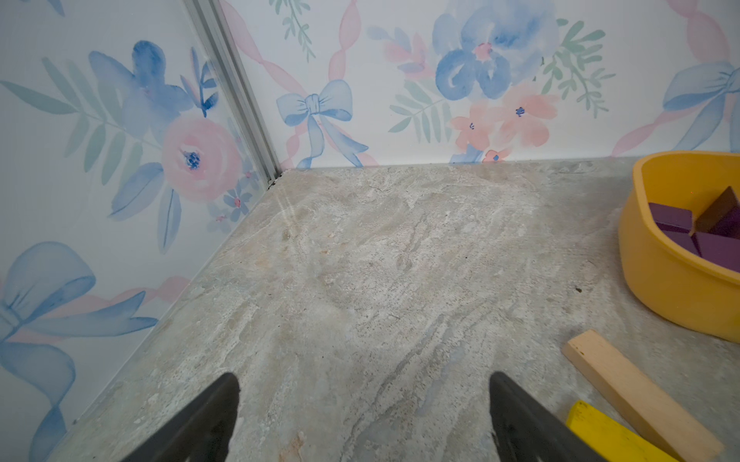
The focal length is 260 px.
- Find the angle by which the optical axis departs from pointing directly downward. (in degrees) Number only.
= 50
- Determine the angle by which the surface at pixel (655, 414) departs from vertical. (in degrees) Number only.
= 87
